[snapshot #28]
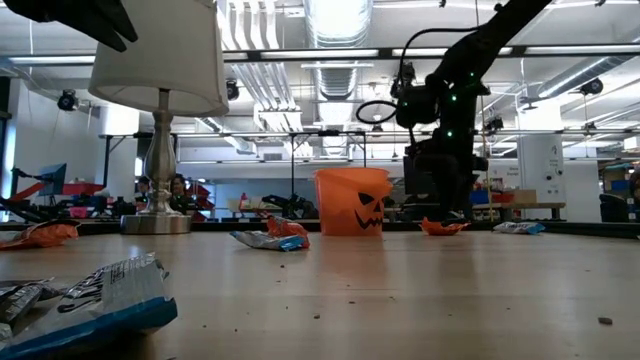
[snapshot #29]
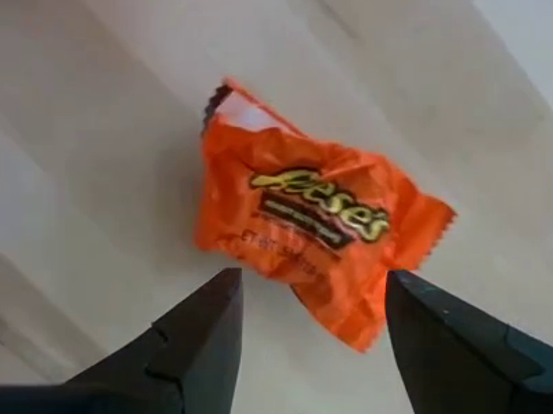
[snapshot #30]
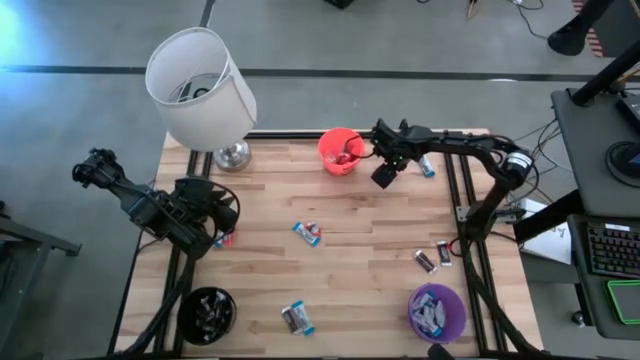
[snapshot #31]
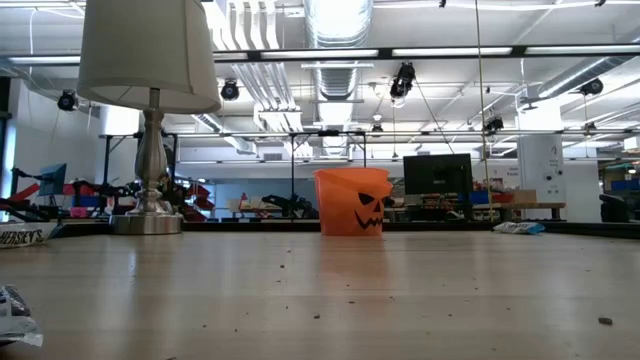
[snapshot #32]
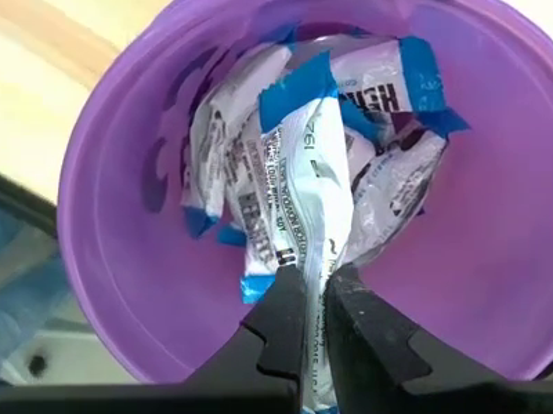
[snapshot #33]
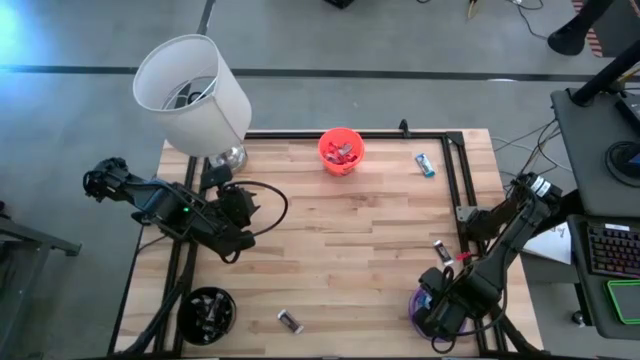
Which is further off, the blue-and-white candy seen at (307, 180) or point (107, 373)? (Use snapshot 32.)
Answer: point (107, 373)
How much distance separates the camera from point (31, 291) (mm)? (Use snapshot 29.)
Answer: 140 mm
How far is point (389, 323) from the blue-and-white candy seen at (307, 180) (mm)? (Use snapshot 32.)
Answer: 42 mm
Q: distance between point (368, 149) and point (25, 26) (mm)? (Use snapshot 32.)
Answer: 169 mm
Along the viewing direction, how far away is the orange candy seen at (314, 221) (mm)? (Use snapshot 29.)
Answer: 131 mm
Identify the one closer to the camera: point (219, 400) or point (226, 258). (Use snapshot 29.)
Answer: point (219, 400)
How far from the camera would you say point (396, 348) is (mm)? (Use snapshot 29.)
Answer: 97 mm
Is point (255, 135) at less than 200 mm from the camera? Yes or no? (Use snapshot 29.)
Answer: yes
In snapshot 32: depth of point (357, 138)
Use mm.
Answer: 181 mm
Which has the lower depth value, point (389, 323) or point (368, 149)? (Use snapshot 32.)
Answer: point (389, 323)
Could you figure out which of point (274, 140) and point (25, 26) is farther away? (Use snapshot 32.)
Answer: point (25, 26)
